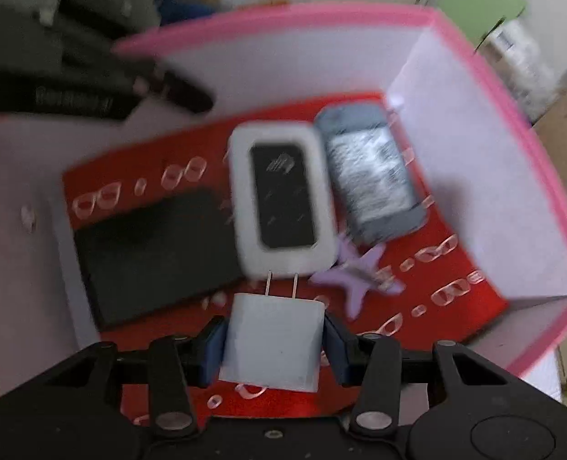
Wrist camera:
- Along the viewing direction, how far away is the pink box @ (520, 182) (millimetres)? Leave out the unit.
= 174
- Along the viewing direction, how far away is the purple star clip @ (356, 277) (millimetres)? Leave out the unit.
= 208
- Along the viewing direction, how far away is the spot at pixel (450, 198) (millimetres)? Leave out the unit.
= 239
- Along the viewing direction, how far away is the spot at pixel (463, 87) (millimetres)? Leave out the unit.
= 192
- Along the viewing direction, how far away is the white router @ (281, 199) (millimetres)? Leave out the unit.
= 215
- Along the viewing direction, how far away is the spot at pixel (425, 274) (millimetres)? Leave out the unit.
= 216
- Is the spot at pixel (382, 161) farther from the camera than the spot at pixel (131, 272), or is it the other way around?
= spot at pixel (382, 161)
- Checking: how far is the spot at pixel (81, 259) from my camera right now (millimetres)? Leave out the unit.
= 178
